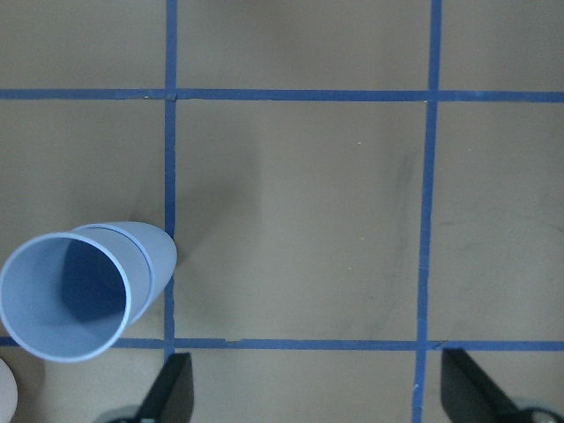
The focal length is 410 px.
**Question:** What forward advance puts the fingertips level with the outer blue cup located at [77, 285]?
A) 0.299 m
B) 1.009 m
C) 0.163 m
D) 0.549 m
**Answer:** C

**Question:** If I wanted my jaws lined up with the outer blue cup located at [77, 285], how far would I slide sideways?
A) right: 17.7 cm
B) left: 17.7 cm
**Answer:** B

